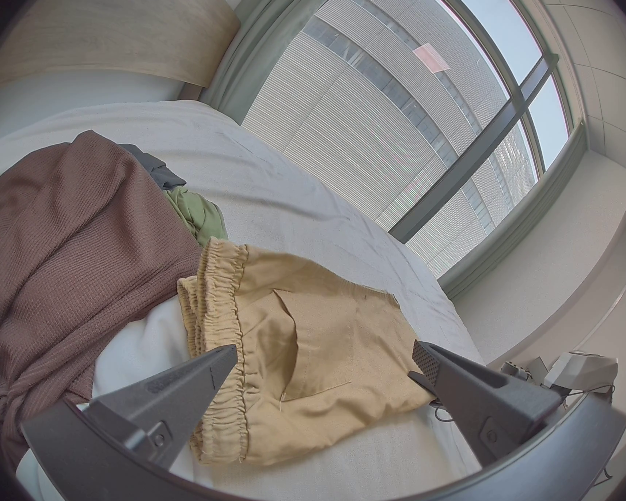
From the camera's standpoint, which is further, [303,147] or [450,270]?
[450,270]

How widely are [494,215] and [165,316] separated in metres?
2.191

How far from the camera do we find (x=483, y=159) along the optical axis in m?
0.965

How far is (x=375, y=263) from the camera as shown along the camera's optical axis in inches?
23.95

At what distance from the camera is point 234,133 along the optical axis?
0.682 m

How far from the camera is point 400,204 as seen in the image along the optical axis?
1293 millimetres

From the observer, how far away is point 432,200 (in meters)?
1.213

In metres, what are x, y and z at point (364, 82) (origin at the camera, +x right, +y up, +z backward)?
(0.285, 0.958, -0.835)

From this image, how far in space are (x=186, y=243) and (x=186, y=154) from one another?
1.050 feet

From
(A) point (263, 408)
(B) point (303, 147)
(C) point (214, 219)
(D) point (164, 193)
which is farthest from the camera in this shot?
(B) point (303, 147)

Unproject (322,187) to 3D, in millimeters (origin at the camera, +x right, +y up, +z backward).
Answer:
(48, 322, -942)

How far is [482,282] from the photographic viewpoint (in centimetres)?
145.1

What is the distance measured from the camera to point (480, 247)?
128.8cm

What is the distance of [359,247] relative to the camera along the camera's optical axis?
62.4cm

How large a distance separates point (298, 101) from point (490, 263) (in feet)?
6.786

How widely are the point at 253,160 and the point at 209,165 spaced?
23.7 centimetres

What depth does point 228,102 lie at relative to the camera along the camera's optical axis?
0.779 meters

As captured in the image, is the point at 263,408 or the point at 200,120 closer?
the point at 263,408

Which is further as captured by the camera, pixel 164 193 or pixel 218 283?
pixel 164 193

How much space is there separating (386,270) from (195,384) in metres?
0.662

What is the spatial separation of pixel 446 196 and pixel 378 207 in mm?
516

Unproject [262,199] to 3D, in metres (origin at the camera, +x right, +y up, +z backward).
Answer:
(-0.118, 0.118, -0.427)

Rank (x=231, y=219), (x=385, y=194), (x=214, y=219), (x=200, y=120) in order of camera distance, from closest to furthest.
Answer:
(x=214, y=219)
(x=231, y=219)
(x=200, y=120)
(x=385, y=194)
